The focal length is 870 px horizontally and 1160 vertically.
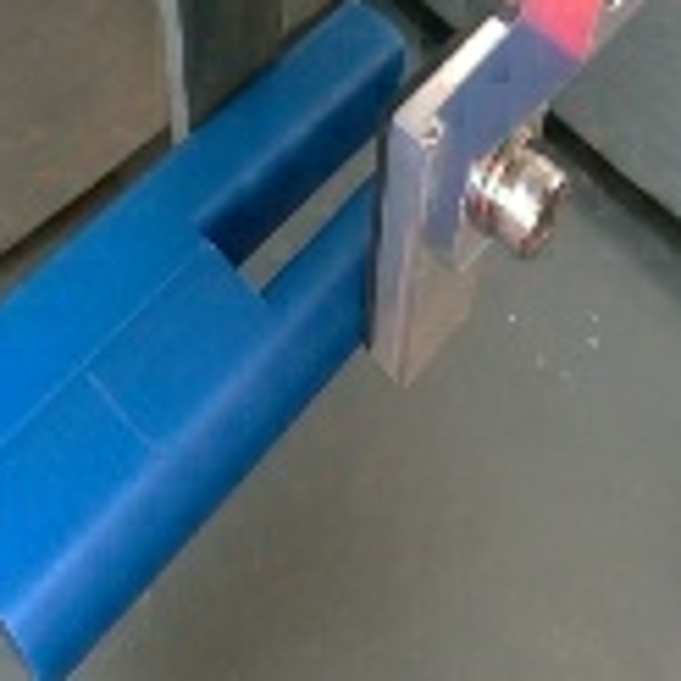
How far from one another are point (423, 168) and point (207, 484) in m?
0.043

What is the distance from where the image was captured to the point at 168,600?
215 millimetres

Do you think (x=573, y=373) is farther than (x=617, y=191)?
No

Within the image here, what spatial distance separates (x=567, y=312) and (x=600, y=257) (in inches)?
0.85

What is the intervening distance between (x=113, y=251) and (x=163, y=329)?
0.014m

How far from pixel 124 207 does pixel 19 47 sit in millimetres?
143

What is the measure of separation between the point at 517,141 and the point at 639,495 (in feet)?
0.475

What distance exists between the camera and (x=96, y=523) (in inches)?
4.24

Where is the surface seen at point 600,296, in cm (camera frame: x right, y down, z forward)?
(7.9, -1.0, 27.1)

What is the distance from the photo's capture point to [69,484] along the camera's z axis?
0.109 metres

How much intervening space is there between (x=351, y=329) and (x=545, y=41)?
0.136ft

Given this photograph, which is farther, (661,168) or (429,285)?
(661,168)

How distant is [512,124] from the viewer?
0.116 m

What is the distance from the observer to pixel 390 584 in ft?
0.727

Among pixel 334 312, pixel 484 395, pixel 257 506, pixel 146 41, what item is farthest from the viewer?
pixel 146 41

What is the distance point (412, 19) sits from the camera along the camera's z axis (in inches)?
12.79

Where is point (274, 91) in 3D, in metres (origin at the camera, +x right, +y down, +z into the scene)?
(-0.011, -0.032, 0.148)

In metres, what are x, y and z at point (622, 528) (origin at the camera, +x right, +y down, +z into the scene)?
(0.075, 0.038, 0.234)

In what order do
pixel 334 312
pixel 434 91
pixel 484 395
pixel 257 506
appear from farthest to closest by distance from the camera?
pixel 484 395, pixel 257 506, pixel 334 312, pixel 434 91

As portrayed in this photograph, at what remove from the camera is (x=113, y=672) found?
0.673 ft

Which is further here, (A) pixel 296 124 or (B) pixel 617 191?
(B) pixel 617 191

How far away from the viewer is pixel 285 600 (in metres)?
0.218

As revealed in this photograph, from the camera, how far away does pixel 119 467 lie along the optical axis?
0.111 metres
